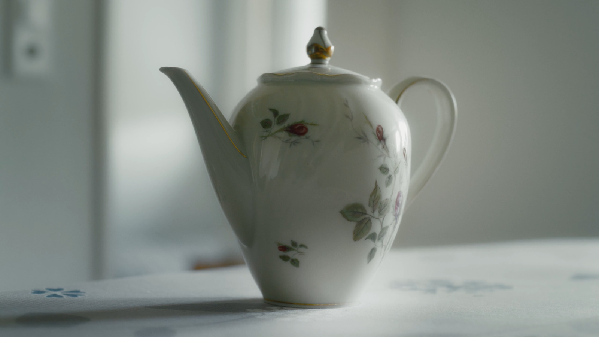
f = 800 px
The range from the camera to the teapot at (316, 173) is 59 cm.
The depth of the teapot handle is 70 cm.
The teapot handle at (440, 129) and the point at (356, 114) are 12 cm apart.
